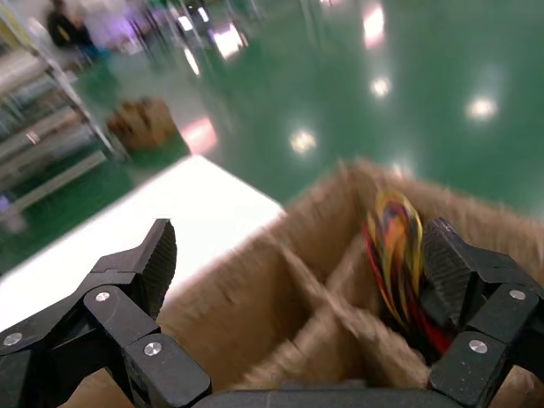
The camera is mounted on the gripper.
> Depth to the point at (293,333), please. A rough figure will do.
0.36 m
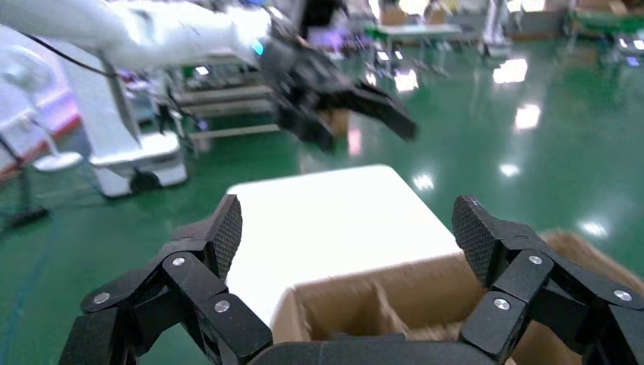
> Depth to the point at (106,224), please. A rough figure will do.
2.06 m
